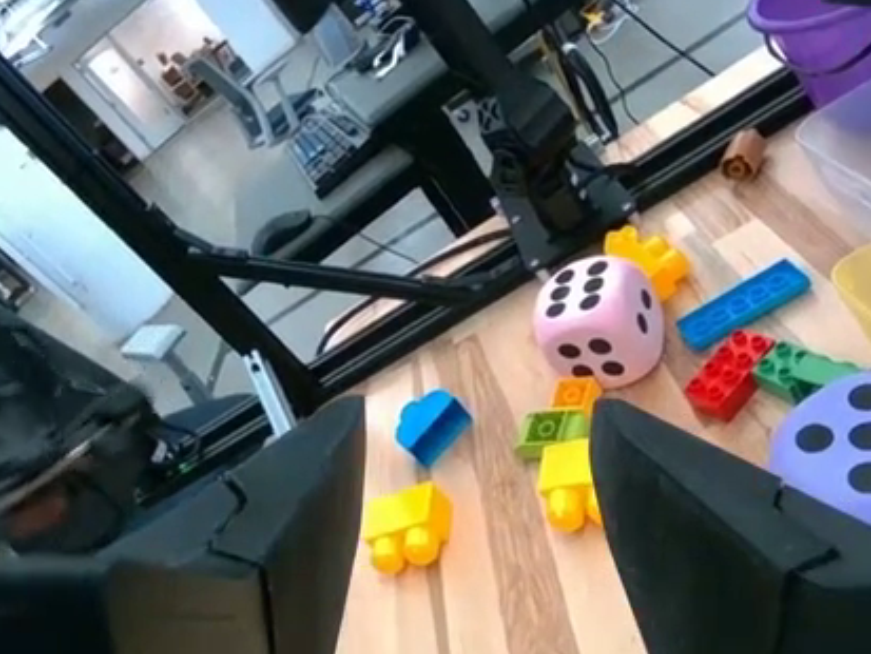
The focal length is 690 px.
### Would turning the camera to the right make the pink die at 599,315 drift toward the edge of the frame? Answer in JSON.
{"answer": "no"}

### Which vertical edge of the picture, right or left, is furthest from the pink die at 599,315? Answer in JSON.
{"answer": "left"}

